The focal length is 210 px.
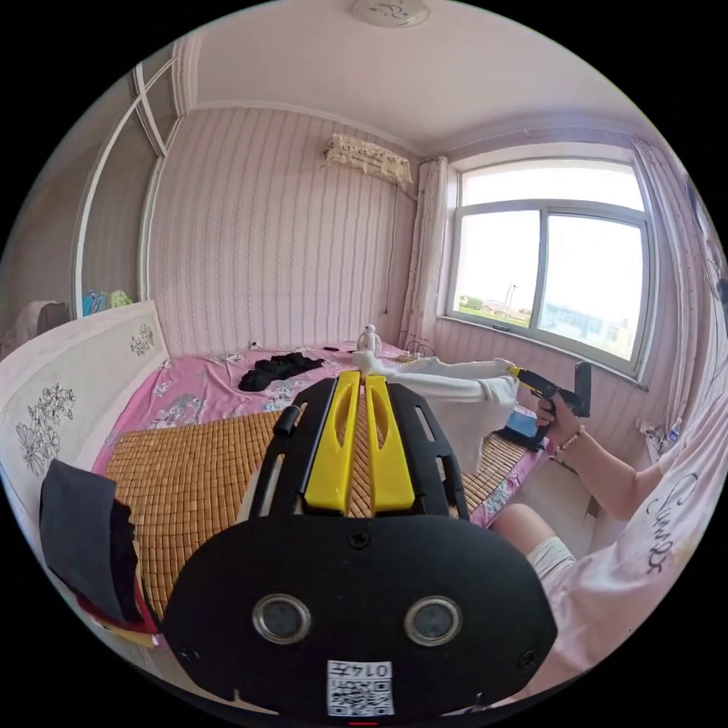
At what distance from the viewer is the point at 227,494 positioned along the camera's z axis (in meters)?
0.58

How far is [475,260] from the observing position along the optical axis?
2.33 m

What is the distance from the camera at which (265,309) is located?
6.641 feet

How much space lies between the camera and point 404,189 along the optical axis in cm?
220.8

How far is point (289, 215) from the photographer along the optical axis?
1774 mm

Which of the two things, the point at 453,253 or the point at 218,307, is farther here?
the point at 453,253

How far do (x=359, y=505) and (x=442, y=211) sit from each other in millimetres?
3187

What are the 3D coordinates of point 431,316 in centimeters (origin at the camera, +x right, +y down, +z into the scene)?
(86.0, -75.3, 276.1)

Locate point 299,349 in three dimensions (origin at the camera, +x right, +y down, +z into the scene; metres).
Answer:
(-0.731, -0.236, 2.194)

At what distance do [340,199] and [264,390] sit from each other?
222.7cm

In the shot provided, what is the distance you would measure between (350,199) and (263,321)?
68.34 inches

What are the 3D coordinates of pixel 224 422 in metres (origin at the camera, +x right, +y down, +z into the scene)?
(-0.750, 0.264, 0.947)

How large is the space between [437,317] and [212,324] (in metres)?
2.70

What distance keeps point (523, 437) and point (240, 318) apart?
2531 millimetres

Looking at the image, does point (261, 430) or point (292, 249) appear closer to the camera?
point (261, 430)

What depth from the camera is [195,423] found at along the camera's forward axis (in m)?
0.89

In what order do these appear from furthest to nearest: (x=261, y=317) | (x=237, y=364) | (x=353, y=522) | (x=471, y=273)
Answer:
(x=471, y=273), (x=261, y=317), (x=237, y=364), (x=353, y=522)

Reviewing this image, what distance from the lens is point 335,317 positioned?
8.170 feet

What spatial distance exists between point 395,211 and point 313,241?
1251 millimetres

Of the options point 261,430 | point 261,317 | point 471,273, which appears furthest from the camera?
point 471,273

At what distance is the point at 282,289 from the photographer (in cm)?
204.4

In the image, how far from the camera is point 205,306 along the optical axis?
65.96 inches
